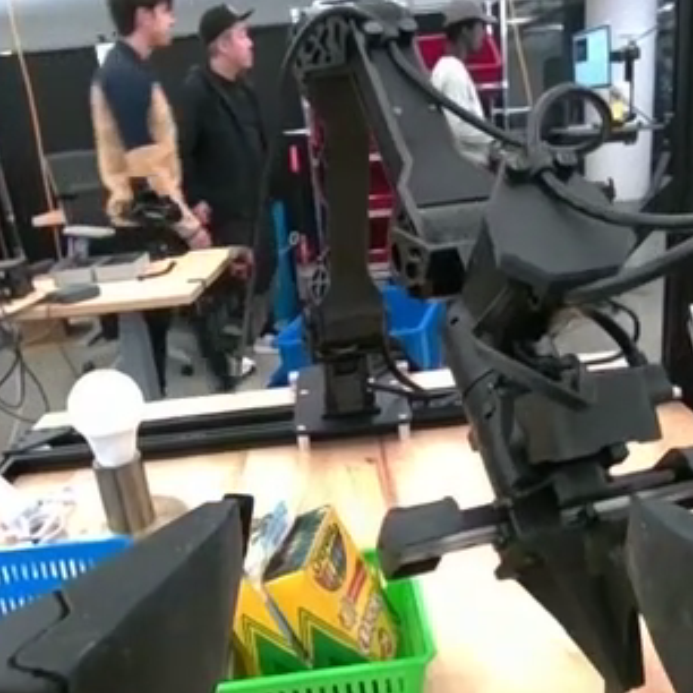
From which side should air be blown at the light bulb at pixel (105, 399) to move it toward the photo's middle, right or left?
Left
If the camera panned left, would the light bulb at pixel (105, 399)'s distance from the centre of the view grow?
No
